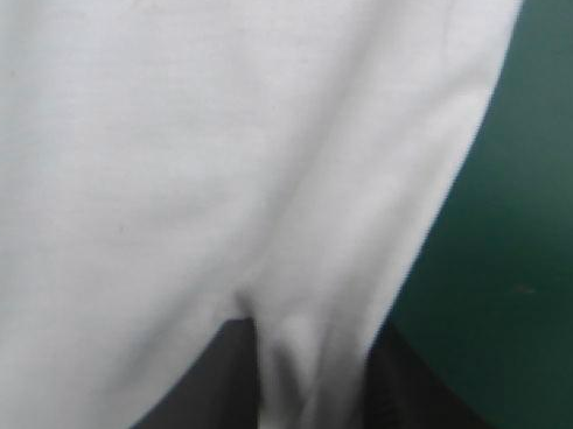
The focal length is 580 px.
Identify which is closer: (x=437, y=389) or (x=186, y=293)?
(x=437, y=389)

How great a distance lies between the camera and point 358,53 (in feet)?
0.343

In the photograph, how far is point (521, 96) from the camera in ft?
0.337

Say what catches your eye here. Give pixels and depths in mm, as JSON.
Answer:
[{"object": "T-shirt", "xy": [159, 133], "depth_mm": 116}]

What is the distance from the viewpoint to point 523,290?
0.371 feet

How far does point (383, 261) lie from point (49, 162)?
7.1 cm

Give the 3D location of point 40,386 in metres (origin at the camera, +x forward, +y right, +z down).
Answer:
(0.132, -0.055, 0.039)

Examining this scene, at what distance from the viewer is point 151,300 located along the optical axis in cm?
12.3

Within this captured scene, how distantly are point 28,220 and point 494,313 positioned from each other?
0.098 m

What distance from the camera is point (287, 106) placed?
11.0 centimetres

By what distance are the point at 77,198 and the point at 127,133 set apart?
1.8 cm

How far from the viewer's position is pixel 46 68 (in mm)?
116

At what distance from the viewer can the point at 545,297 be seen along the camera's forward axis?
11.3 cm

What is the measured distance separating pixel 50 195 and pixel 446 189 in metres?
0.080

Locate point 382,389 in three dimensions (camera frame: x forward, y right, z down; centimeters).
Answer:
(9.5, 1.6, 2.9)

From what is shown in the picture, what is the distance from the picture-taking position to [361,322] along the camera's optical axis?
11.1 cm
